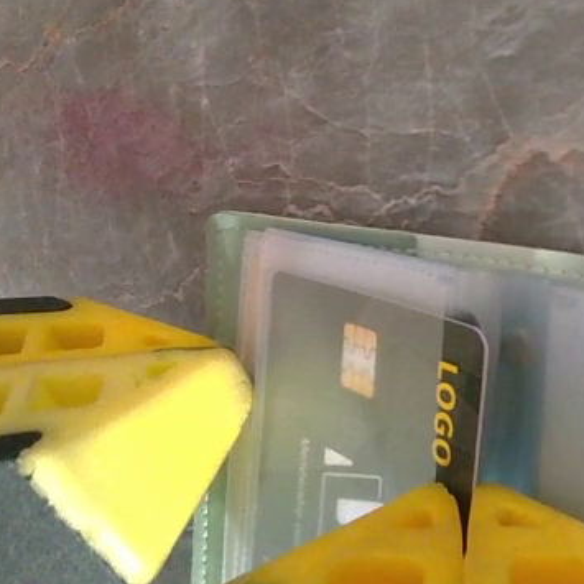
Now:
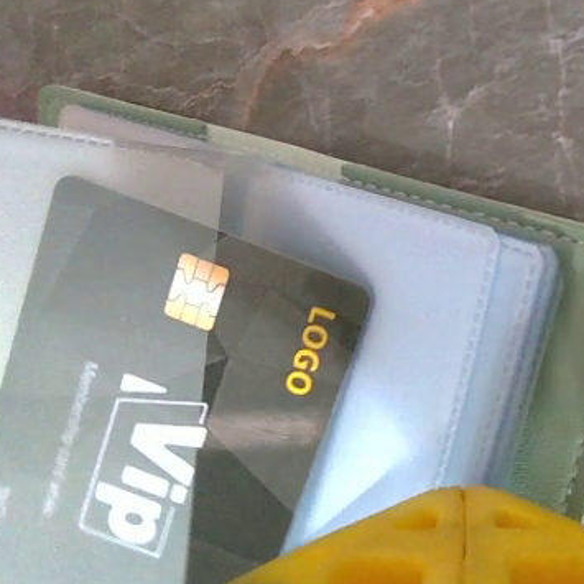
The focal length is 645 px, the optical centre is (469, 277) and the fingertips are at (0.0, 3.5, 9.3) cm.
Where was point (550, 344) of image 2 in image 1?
out of view
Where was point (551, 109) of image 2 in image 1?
out of view
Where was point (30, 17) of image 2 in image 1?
[173, 87]
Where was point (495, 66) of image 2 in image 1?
out of view
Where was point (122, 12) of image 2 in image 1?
[290, 87]
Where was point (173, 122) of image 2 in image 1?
[371, 238]
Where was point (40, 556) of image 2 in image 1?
out of view
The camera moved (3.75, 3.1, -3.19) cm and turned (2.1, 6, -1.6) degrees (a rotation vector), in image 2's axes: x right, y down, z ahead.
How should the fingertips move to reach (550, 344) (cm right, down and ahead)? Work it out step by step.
Same point in image 1: out of view, so can't triangulate
Estimated depth ≈ 9.6 cm
Right of the camera = (x - centre x) * depth / focal length = (550 - 469) * 9.6 / 645 = 1.2 cm
Down from the camera = (y - centre y) * depth / focal length = (344 - 277) * 9.6 / 645 = 1.0 cm
From the fingertips = (right, down, depth) - fingertips = (1.2, 1.0, 9.6) - (0.0, 3.5, 9.3) = (1.2, -2.5, 0.3) cm
Between the fingers? no
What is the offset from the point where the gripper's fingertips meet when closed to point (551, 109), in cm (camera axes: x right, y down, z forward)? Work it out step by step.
Same point in image 1: out of view, so can't triangulate
Estimated depth ≈ 10.0 cm
Right of the camera = (x - centre x) * depth / focal length = (551 - 469) * 10.0 / 645 = 1.3 cm
Down from the camera = (y - centre y) * depth / focal length = (109 - 277) * 10.0 / 645 = -2.6 cm
From the fingertips = (right, down, depth) - fingertips = (1.3, -2.6, 10.0) - (0.0, 3.5, 9.3) = (1.3, -6.1, 0.7) cm
Between the fingers? no
